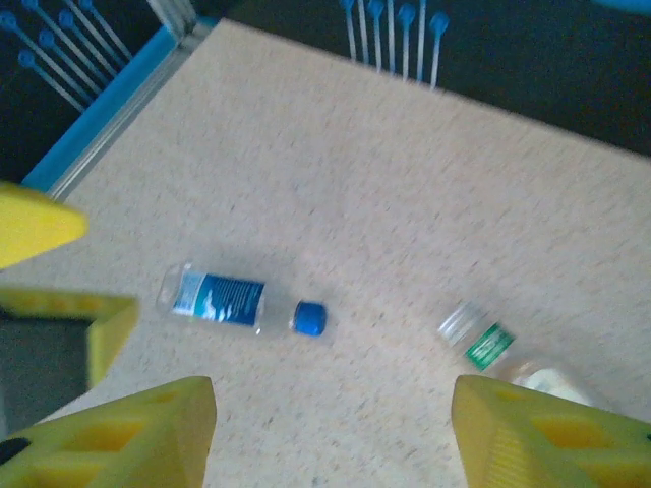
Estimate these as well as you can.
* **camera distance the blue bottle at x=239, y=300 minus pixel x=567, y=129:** -5.9 centimetres.
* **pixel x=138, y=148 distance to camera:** 52.6 centimetres.
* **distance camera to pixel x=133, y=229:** 47.8 centimetres.
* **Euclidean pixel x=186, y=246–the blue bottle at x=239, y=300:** 13.7 centimetres.
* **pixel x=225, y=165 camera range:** 48.8 centimetres.
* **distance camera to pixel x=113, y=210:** 49.4 centimetres.
